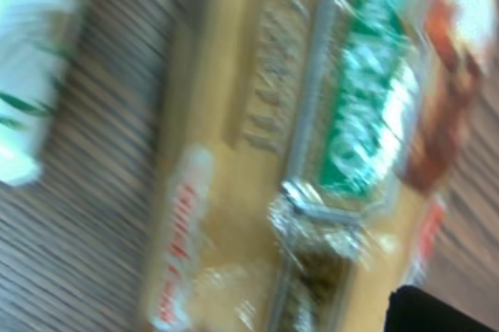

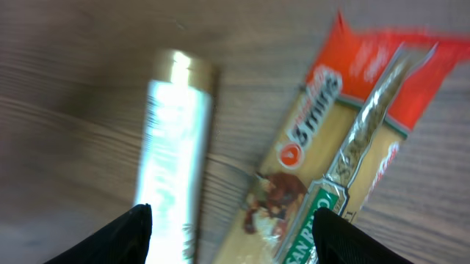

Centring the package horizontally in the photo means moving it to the left.
